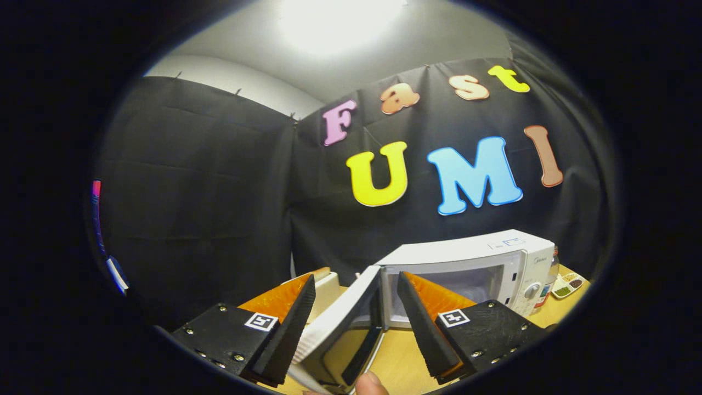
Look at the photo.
- Which is nearer to us in this shot, the point at (352, 93) or the point at (441, 263)? Reply in plain English.
- In this photo, of the point at (352, 93) and the point at (441, 263), the one closer to the camera is the point at (441, 263).
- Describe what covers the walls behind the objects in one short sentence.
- The walls are covered with black fabric or sheeting.
- How far from the camera would you say the point at (322, 98) is, in m? Reply in plain English.
- The distance between the camera and the point at (322, 98) comes out to 1.969 metres.
- Does the camera see the point at (236, 258) at a greater distance than the microwave at (482, 263)? Write 1 for yes and 0 for no.
- 1
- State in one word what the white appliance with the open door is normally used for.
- Heating
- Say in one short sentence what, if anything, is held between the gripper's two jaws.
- The jaws are open and do not appear to be gripping anything.
- Has the point at (395, 169) got more than 0.4 metres of space between it and the camera? Write 1 for yes and 0 for no.
- 1
